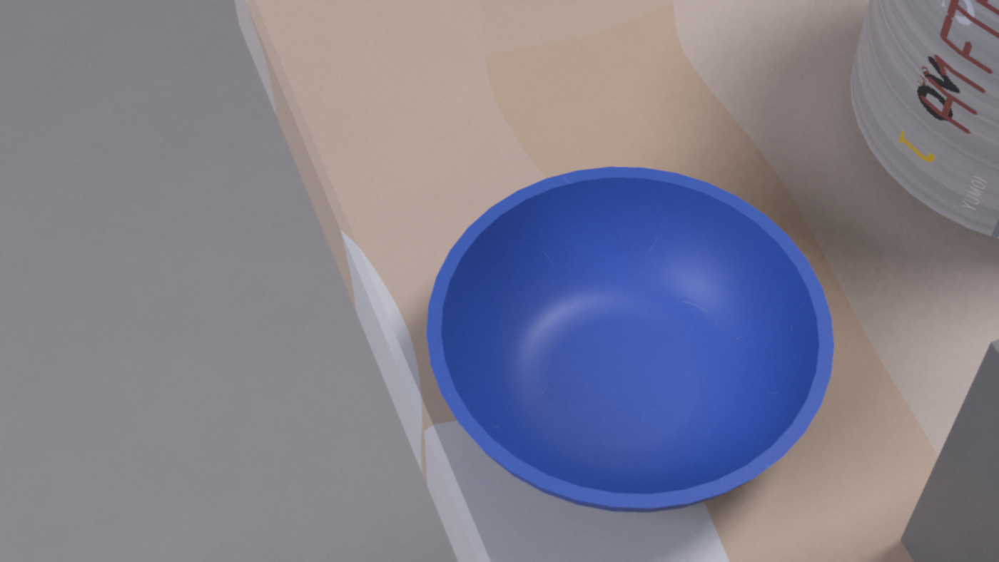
Find the depth of the bowl at [629, 339]. I need it in centimeters. Round it. Tell me briefly. -> Roughly 36 cm.
Is the spot at pixel [513, 448] at a shallower depth than the spot at pixel [385, 403]? True or false? -> true
Tell me the distance from the viewpoint to the spot at pixel [635, 241]. I need it in centimeters. Round it. Answer in a sentence. -> The camera is 37 cm from the spot at pixel [635, 241].
Could you estimate how far the spot at pixel [898, 60] is from the camera? I need it in centimeters. Round it. Tell me briefly. -> About 37 cm from the camera.
